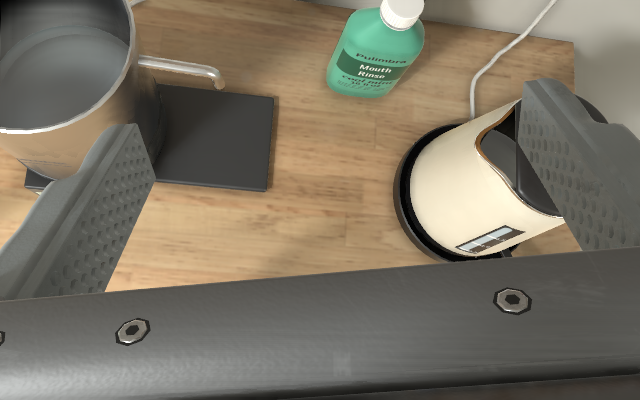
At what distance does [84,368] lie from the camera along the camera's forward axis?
7.0cm

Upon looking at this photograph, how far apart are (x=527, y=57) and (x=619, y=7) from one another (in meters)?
0.121

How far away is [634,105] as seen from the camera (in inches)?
38.64

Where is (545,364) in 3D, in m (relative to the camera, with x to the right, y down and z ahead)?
(0.026, 0.019, 0.062)

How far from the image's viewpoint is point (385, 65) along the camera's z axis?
60.1cm

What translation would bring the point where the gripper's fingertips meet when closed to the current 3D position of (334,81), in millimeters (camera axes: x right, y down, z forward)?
(15, -124, 504)

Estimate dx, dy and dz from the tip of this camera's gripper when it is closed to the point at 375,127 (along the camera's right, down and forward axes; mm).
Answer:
(68, -72, 535)

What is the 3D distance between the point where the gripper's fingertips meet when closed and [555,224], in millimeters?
411

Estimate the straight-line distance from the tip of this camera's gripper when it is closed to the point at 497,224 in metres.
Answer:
0.414

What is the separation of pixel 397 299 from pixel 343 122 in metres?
0.628

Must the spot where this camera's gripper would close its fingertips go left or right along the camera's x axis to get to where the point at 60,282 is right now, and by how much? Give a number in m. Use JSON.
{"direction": "left", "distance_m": 0.056}

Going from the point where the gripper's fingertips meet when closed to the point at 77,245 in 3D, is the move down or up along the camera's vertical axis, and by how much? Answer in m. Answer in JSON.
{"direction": "down", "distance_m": 0.030}

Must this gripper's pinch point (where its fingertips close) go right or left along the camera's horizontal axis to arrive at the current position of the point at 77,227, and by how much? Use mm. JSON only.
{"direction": "left", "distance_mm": 57}

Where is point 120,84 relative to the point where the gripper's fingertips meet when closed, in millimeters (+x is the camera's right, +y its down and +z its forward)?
(-156, -69, 258)

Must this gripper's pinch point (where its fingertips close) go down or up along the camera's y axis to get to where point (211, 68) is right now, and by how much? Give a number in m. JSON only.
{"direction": "up", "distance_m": 0.091}

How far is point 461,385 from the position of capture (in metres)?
0.064

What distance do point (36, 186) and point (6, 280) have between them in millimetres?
507

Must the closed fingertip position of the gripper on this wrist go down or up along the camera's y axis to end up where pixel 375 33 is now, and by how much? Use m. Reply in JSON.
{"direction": "up", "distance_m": 0.149}

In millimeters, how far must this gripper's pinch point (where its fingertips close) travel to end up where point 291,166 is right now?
508

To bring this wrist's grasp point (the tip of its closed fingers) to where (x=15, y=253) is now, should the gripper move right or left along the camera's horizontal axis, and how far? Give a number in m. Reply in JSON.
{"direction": "left", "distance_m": 0.066}
